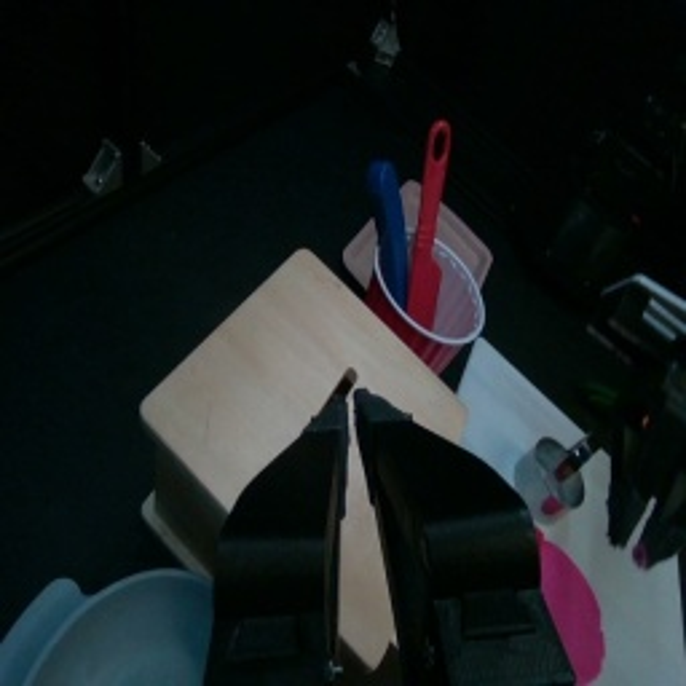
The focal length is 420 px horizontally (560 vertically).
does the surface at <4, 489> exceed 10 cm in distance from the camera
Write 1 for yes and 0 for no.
1
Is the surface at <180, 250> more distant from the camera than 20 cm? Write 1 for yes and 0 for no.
1
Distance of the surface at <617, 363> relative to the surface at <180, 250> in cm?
57.7 cm
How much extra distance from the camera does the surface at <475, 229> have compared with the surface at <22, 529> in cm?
34.8 cm
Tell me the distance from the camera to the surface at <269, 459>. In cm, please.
21.6 cm
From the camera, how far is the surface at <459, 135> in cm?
72.7 cm
